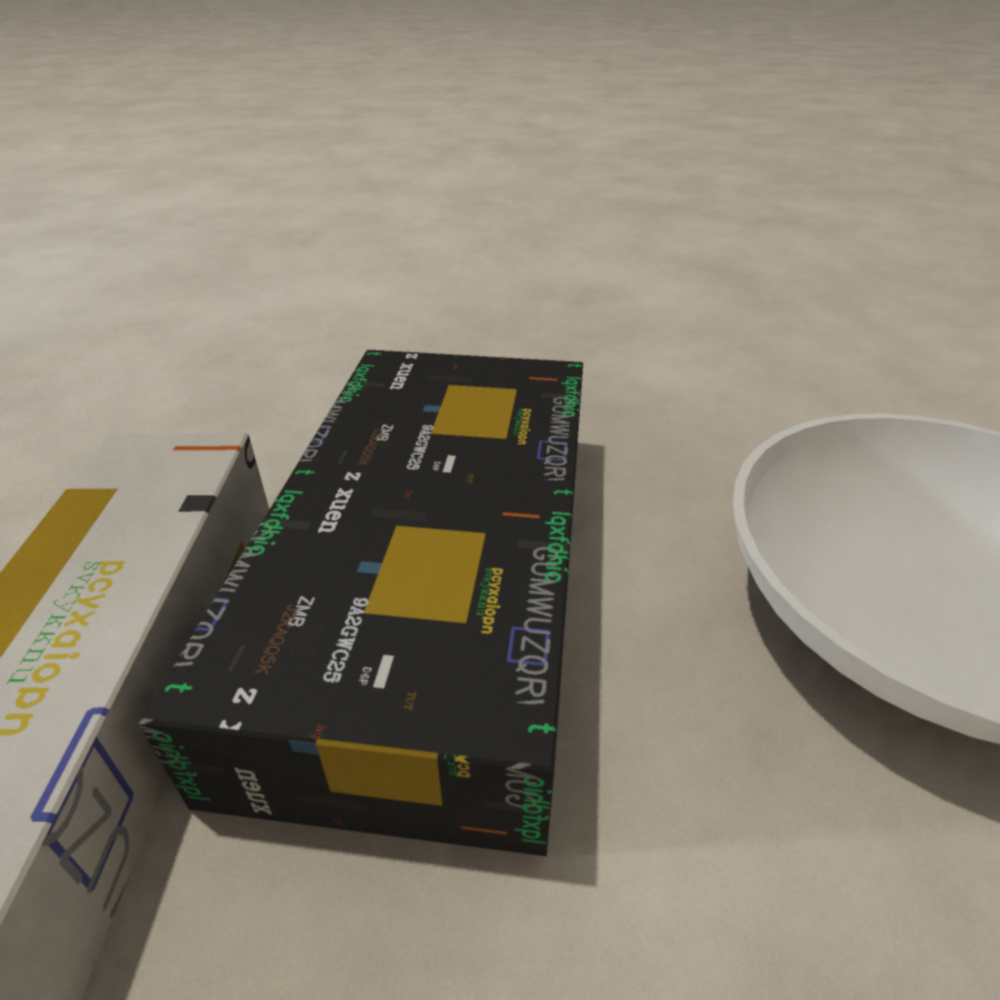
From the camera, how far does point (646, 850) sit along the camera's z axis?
0.525ft

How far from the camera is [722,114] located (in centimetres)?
85.5

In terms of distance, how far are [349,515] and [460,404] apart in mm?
67

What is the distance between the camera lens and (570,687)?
0.195m

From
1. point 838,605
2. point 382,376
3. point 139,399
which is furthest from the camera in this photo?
point 139,399

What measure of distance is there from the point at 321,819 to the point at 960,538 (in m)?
0.222

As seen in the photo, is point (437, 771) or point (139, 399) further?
point (139, 399)

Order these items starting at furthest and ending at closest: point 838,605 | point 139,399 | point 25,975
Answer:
point 139,399
point 838,605
point 25,975

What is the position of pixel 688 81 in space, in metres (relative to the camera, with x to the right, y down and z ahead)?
(0.291, -0.647, 1.062)

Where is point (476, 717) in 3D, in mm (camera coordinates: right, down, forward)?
(-5, 46, 144)

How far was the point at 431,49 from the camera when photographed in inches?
54.93

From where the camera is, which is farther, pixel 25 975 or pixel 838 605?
pixel 838 605

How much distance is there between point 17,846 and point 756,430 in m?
0.280

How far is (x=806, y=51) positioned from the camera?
1.357 metres

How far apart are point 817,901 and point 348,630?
0.397ft

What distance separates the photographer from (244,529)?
8.91 inches

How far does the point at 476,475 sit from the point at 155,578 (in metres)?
0.092

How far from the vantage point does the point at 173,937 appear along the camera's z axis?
0.146 metres

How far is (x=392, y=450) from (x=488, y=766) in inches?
4.45

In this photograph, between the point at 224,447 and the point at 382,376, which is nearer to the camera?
the point at 224,447

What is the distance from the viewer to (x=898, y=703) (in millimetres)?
165

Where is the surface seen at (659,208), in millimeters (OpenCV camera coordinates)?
(128, -234, 550)

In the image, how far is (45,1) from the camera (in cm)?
263.9
